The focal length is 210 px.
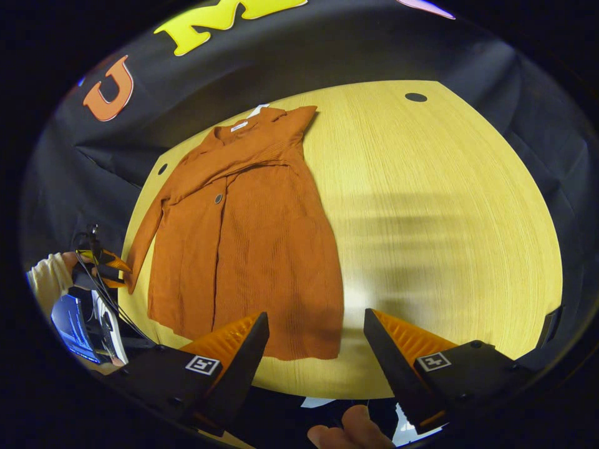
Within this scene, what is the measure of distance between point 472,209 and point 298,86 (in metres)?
0.567

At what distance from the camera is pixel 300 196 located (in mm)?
297

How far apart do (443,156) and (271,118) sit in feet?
1.290

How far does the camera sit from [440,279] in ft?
0.601

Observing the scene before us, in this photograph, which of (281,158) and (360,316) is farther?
(281,158)

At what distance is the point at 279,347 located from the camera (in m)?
0.211

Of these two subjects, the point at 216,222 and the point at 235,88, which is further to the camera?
the point at 235,88

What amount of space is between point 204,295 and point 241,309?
0.083 meters

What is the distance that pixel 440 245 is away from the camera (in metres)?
0.200

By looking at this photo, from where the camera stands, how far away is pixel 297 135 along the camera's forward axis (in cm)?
35.8

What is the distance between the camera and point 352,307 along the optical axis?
0.212 meters

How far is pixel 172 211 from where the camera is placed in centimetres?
43.6

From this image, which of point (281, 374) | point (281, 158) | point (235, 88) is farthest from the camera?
point (235, 88)

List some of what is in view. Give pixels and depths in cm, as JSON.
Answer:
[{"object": "orange garment", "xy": [247, 237], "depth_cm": 30.3}, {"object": "yellow table", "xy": [447, 218], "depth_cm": 21.0}]

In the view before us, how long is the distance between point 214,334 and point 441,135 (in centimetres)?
44.3

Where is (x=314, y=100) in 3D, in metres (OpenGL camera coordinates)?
(0.033, 0.387, -0.450)

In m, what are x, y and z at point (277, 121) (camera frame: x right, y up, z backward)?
(-0.055, 0.272, -0.413)

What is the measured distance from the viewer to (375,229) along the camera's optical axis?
0.243 m
